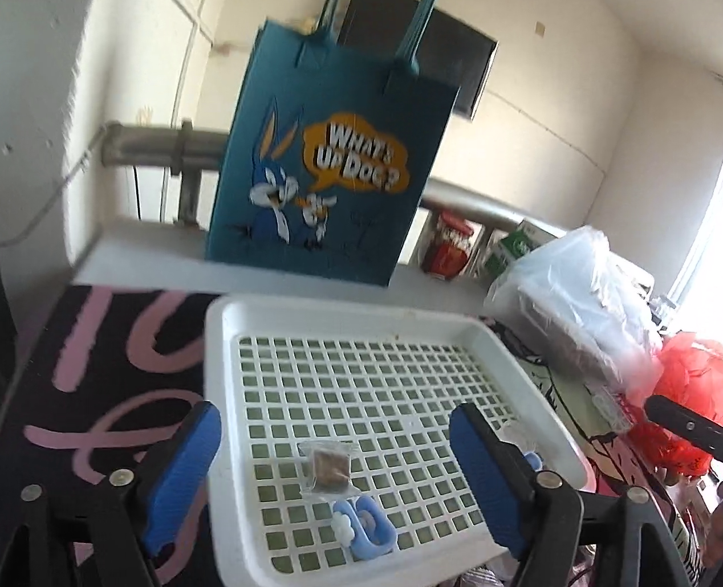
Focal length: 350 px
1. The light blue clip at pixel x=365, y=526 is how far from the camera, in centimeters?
The camera is separated from the light blue clip at pixel x=365, y=526 by 16.6 centimeters.
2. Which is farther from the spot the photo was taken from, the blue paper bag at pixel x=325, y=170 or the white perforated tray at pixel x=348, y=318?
Comparing the blue paper bag at pixel x=325, y=170 with the white perforated tray at pixel x=348, y=318, the object at greater depth is the blue paper bag.
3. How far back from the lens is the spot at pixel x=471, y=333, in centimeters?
The spot at pixel x=471, y=333 lies at roughly 40.7 centimeters from the camera.
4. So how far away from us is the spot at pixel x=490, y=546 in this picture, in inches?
The spot at pixel x=490, y=546 sits 6.4 inches from the camera.
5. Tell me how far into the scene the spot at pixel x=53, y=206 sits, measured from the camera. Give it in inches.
The spot at pixel x=53, y=206 appears at a camera distance of 10.3 inches.
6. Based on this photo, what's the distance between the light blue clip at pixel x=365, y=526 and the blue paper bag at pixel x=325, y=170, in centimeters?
The segment joining the light blue clip at pixel x=365, y=526 and the blue paper bag at pixel x=325, y=170 has a length of 37.4 centimeters.
